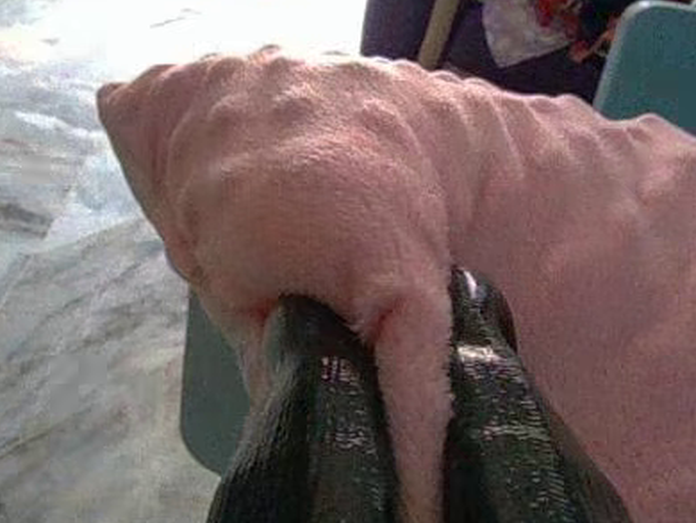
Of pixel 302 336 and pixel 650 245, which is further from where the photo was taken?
pixel 650 245

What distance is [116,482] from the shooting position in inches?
39.01

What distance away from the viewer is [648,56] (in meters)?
0.989

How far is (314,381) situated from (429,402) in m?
0.011

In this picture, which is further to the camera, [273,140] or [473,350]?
[273,140]

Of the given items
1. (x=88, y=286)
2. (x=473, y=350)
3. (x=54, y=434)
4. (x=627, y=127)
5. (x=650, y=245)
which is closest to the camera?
(x=473, y=350)

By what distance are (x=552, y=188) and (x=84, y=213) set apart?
1.373 meters

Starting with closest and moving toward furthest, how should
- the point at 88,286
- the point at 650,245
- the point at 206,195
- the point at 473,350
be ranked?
the point at 473,350 → the point at 206,195 → the point at 650,245 → the point at 88,286

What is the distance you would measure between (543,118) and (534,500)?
4.19 inches

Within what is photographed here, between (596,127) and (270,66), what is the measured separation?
0.073 metres

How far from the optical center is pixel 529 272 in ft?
0.394

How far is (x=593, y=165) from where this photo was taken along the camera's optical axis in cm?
14.4

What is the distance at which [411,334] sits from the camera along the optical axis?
7.2 centimetres

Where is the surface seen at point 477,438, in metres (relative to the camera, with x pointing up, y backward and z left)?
(-0.015, -0.063, -0.011)

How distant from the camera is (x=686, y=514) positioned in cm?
9.3

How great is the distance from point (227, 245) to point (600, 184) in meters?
0.080

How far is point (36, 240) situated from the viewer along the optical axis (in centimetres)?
130.8

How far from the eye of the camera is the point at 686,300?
12.2 cm

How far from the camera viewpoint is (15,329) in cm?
114.7

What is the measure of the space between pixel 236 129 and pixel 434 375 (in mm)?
61

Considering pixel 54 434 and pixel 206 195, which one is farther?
pixel 54 434

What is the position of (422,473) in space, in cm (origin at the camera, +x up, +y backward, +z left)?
(-1.9, -6.5, -0.7)

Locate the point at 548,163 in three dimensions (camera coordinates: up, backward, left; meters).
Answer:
(0.018, -0.137, -0.038)
